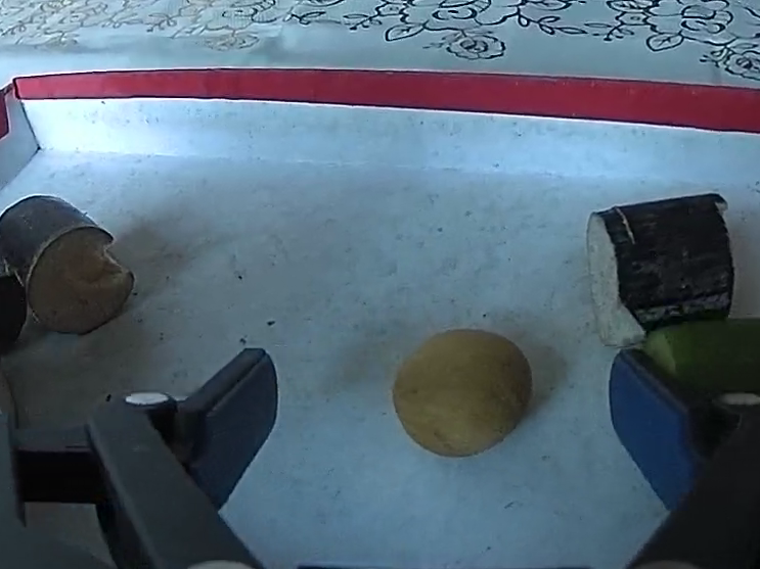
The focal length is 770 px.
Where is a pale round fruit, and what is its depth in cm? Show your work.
Position in the image: (463, 385)
Opposite edges: (414, 440), (511, 342)
Size in the image = √((511 - 414)² + (440 - 342)²) = 138 px
True size ≈ 3.0 cm
Distance = focal length · true size / size in the image = 770 · 3.0 / 138 = 16.7 cm
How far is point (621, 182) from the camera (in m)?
0.236
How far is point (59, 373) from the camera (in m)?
0.191
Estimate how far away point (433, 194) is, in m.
0.242
